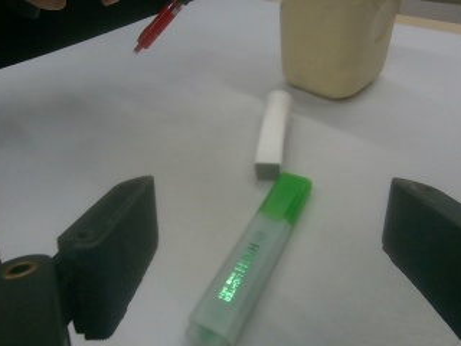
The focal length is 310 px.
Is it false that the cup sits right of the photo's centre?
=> no
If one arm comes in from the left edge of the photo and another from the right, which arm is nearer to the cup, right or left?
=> right
